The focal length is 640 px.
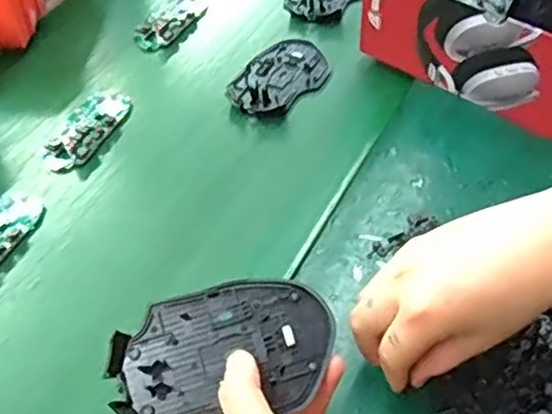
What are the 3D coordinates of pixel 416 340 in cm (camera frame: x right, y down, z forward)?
(7.2, 6.8, 32.8)

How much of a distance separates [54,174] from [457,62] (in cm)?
35.2

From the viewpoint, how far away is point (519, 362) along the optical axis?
1.267 ft

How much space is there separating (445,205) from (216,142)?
19.9 cm

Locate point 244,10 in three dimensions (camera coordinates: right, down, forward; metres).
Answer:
(-0.034, -0.211, 0.686)

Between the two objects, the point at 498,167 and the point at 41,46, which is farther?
the point at 41,46

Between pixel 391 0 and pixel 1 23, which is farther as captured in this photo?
pixel 1 23

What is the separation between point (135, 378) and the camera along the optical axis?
335mm

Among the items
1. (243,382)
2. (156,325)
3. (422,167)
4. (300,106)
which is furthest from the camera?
(300,106)

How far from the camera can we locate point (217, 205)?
20.14 inches

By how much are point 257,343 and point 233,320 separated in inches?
0.71

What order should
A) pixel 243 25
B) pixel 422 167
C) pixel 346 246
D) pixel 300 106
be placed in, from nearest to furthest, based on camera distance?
pixel 346 246, pixel 422 167, pixel 300 106, pixel 243 25

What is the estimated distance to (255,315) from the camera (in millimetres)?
346

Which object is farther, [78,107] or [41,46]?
[41,46]

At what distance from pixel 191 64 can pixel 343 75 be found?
0.146 m

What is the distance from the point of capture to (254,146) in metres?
0.549

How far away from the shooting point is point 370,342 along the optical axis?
1.205 feet

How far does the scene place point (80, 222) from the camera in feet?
1.643

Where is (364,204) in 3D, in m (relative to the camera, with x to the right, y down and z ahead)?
(0.068, -0.002, 0.490)

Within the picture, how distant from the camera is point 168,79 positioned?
0.604m

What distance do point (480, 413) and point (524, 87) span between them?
26.8 centimetres

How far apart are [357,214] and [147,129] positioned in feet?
0.686

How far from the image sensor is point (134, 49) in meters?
0.648
